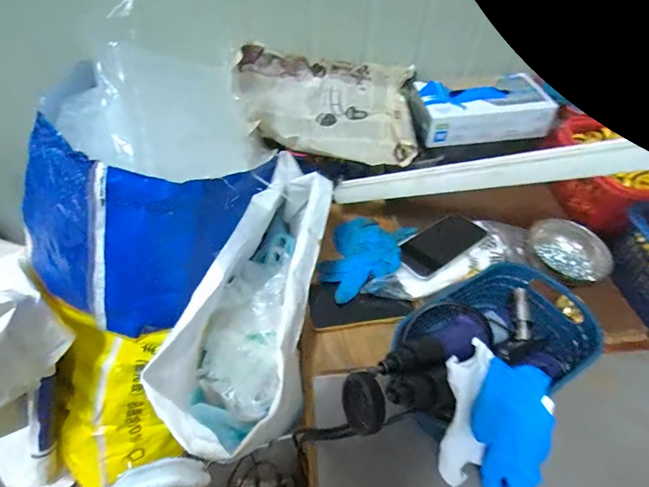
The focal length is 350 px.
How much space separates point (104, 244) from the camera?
16.28 inches

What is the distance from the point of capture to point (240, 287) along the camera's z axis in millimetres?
512

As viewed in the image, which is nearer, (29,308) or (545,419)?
(545,419)

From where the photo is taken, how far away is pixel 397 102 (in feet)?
2.200

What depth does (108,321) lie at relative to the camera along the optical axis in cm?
49.9

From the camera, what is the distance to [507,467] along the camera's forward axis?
0.315m

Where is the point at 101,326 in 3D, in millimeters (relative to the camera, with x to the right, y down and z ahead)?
(-320, 119, 504)

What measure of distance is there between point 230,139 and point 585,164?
1.480 ft

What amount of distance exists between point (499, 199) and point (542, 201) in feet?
0.215

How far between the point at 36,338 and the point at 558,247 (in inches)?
29.14

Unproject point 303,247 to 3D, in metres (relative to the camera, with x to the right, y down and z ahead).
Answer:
(-0.024, 0.005, 0.415)

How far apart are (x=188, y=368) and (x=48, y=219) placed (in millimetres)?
259

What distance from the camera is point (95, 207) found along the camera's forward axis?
15.01 inches

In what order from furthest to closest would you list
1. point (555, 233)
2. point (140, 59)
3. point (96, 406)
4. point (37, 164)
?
point (96, 406) → point (555, 233) → point (37, 164) → point (140, 59)

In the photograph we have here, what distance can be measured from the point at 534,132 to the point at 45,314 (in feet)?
2.646

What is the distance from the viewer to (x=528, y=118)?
595 millimetres

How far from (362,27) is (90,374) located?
748 mm

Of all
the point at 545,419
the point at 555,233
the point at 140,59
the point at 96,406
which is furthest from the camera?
the point at 96,406

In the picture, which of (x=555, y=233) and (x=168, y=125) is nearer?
(x=168, y=125)

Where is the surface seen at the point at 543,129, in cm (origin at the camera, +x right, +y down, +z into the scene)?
(38.3, -19.9, 61.4)

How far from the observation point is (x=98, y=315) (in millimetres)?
490

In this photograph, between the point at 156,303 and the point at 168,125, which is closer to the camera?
the point at 168,125

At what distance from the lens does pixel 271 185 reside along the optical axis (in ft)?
1.648
